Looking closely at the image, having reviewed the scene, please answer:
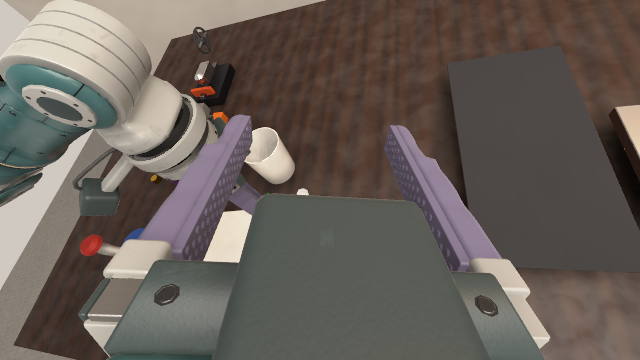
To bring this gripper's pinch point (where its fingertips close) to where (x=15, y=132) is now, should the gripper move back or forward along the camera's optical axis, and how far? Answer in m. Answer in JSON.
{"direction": "forward", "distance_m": 0.034}

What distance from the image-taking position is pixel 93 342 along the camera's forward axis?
0.527 m

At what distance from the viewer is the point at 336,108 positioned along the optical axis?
2.038 ft

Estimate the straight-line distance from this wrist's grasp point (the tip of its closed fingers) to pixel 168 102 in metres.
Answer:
0.122

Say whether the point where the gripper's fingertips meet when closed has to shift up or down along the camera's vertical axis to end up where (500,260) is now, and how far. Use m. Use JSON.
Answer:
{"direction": "down", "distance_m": 0.052}

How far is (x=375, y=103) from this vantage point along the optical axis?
0.595m

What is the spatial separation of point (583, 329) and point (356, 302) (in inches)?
18.50

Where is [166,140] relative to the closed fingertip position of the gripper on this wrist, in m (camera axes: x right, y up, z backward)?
(-0.112, 0.001, -0.035)

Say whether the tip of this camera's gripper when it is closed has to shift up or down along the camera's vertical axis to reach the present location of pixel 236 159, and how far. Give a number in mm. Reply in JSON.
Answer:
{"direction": "down", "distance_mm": 19}

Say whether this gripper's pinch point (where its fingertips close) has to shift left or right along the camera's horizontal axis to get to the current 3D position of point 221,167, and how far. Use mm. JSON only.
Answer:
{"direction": "left", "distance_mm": 41}

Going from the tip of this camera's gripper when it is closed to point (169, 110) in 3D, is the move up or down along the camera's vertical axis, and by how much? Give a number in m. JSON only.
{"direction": "up", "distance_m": 0.023}

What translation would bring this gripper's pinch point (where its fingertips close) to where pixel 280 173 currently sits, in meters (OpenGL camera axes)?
(-0.077, -0.016, -0.372)

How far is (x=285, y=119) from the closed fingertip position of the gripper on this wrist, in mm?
506

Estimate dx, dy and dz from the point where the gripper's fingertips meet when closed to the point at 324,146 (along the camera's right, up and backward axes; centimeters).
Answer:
(1.0, 4.3, -41.5)

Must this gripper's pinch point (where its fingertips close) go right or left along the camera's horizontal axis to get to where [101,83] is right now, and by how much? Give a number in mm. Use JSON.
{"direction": "left", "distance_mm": 120}

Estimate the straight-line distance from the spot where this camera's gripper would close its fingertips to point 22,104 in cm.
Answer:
18.5

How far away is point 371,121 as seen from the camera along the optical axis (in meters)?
0.576

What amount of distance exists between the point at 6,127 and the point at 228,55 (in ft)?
2.447

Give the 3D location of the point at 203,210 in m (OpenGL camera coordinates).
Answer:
(-0.039, -0.010, -0.093)

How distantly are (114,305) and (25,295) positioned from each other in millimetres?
2467
